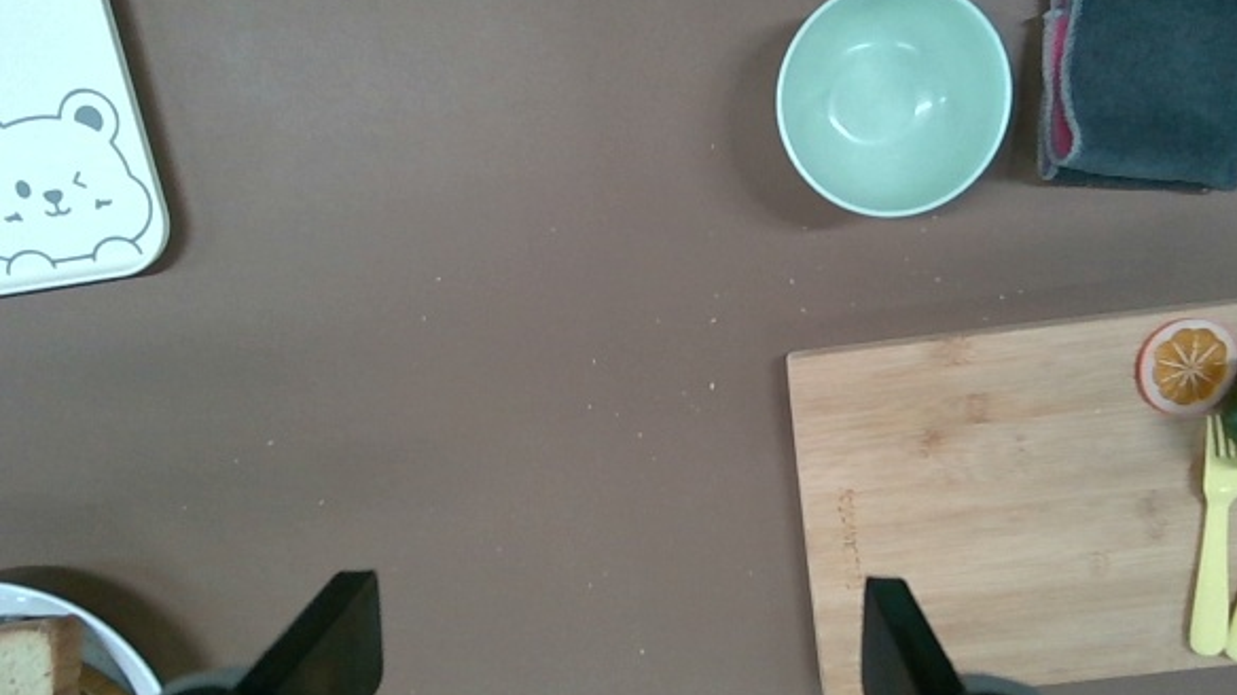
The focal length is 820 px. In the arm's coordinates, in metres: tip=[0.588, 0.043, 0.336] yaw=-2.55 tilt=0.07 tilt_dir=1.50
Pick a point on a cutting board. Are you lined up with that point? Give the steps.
Cutting board: pixel (996, 469)
Going straight down, the gripper lands at: (682, 303)
Gap right in the image ≈ 0.190 m
Gap up in the image ≈ -0.101 m
Image right, in the arm's axes = (cos(yaw), sin(yaw)) = (cos(-2.55), sin(-2.55)) = (-0.830, -0.558)
Image up, in the arm's axes = (-sin(yaw), cos(yaw)) = (0.558, -0.830)
Move = gap right · image right + gap up · image up = 0.190 · (-0.830, -0.558) + (-0.101) · (0.558, -0.830) = (-0.214, -0.022) m
Target = tip + move = (0.588, 0.043) + (-0.214, -0.022) = (0.374, 0.021) m
Distance to move = √((-0.214)² + (-0.022)²) = 0.215 m
Lined up (within 0.02 m)? 0.215 ≥ 0.02, so no
